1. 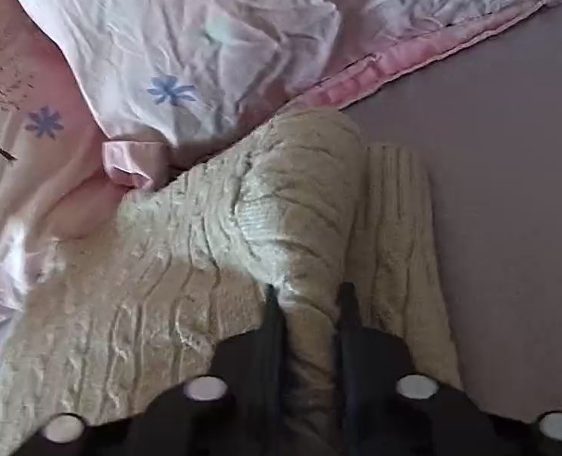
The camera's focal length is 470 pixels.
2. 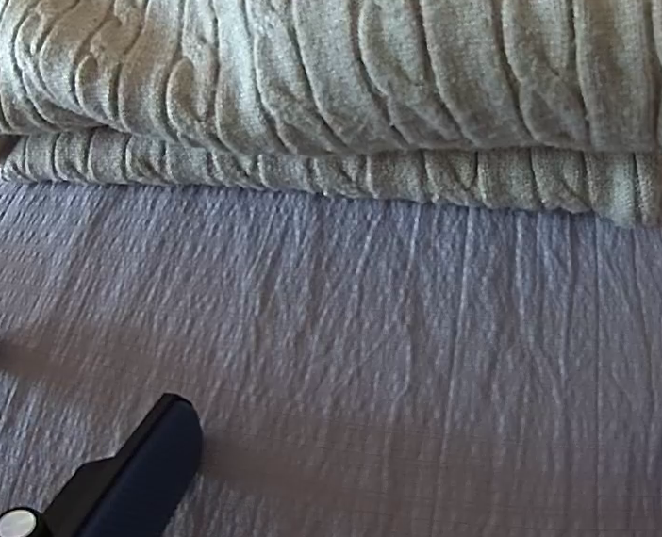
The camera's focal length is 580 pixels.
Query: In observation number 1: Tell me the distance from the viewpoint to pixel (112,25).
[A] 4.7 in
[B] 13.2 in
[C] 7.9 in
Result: C
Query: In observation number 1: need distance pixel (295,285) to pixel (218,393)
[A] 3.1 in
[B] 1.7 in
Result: B
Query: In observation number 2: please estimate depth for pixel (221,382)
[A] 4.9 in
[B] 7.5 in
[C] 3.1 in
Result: A
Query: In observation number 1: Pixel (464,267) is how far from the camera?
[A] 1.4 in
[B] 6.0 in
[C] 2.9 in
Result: B
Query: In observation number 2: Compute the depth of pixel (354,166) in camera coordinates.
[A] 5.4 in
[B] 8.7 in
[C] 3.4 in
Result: A
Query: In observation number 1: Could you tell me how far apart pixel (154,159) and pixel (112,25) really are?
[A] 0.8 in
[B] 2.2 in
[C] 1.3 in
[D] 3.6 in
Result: D
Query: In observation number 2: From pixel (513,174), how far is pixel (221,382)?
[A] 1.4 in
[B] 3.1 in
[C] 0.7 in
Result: B
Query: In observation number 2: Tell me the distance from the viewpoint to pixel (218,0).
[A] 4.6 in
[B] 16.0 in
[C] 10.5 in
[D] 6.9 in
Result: A
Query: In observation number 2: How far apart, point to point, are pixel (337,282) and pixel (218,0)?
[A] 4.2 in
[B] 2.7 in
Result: B
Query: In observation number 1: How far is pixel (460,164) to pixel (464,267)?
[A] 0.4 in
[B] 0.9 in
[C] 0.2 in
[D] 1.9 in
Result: D
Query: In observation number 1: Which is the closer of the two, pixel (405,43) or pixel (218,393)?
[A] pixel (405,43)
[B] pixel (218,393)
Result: B
